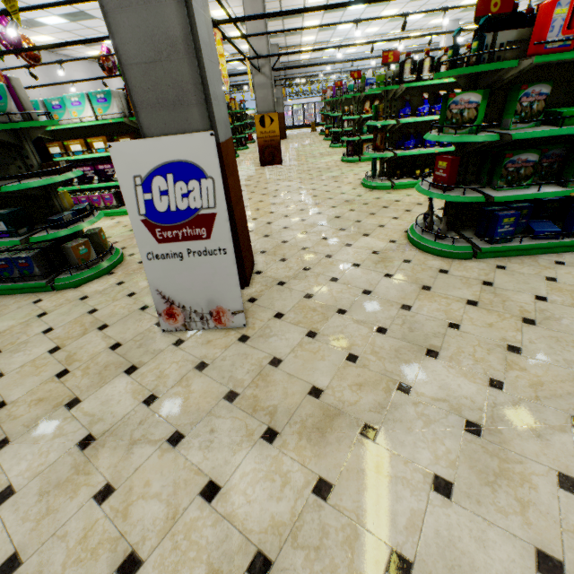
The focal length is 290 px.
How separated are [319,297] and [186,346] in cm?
143

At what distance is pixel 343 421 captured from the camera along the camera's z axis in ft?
6.14

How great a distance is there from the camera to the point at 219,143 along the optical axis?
8.61ft

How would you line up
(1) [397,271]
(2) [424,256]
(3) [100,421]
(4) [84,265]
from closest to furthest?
(3) [100,421] → (1) [397,271] → (2) [424,256] → (4) [84,265]

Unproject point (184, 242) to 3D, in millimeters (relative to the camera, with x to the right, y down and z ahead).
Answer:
(-900, -389, 2516)

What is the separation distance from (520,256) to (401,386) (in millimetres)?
2597

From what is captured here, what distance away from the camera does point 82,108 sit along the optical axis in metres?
5.72

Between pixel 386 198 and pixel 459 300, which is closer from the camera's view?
pixel 459 300

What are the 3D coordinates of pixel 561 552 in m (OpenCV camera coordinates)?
(1.20, 1.16, 1.26)

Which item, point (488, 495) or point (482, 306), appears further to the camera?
point (482, 306)

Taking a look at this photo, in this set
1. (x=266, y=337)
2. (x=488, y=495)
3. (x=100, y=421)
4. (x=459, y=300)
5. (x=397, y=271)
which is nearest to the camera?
(x=488, y=495)

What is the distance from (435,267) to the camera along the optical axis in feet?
11.1

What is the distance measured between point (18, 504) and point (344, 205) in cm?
568

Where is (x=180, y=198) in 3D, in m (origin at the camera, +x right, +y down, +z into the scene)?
(-0.88, -0.73, 2.37)

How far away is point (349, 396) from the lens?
6.65 ft

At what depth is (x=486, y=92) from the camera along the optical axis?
2.82m

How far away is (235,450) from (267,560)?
1.86ft

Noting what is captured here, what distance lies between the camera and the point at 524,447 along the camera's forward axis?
64.4 inches

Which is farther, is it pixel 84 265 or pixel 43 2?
pixel 43 2

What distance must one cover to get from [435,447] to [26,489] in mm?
2441

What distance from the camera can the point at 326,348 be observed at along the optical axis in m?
2.45

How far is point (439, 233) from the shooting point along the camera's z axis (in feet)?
12.0

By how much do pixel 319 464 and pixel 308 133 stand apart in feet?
78.0
